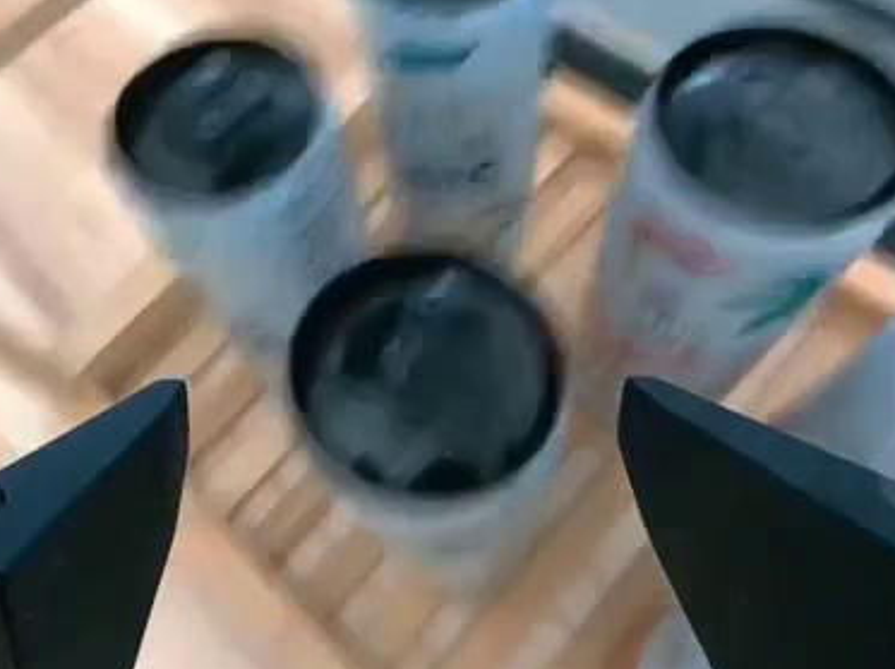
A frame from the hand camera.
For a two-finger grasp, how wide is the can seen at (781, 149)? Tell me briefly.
The real width of the can seen at (781, 149) is roughly 59 mm.
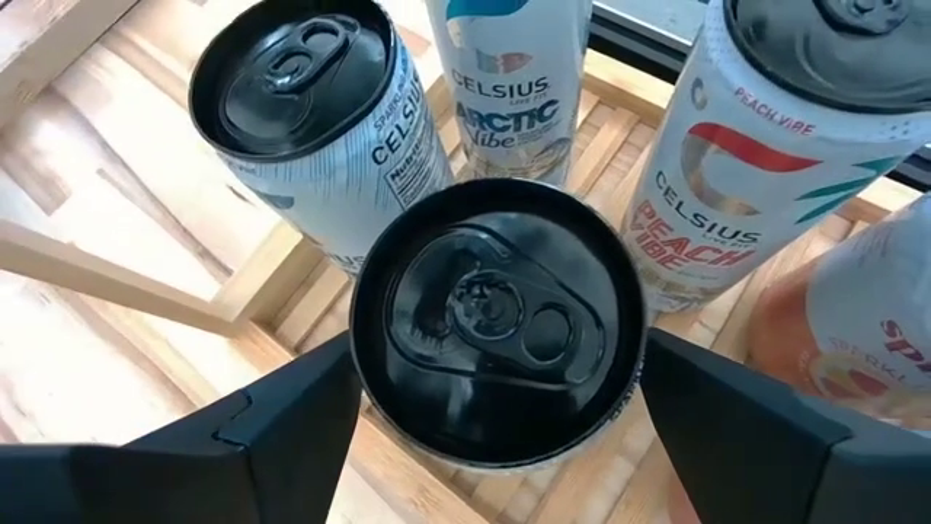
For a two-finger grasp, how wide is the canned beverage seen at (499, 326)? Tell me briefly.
The real width of the canned beverage seen at (499, 326) is roughly 55 mm.
